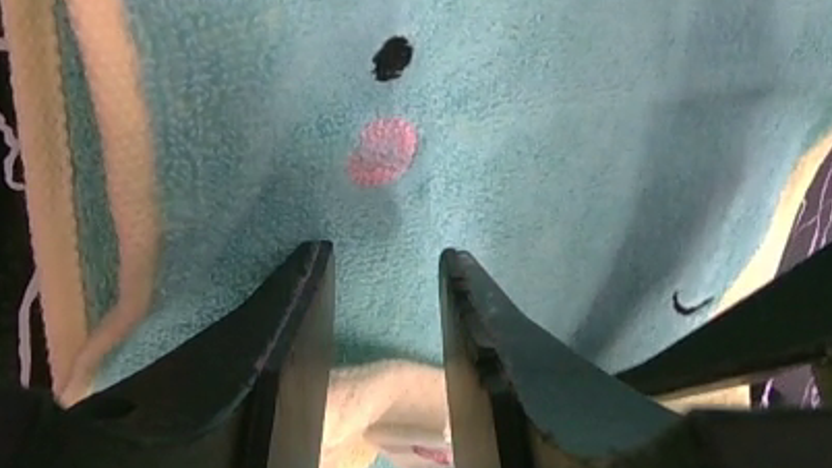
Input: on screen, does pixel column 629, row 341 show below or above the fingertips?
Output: Pixel column 629, row 341 appears below the fingertips in the picture.
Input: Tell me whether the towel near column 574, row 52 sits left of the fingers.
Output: No
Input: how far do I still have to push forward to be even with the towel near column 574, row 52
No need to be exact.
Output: Roughly 4cm ahead of the tips.
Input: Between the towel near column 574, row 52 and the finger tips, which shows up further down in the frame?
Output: The finger tips are further down in the frame.
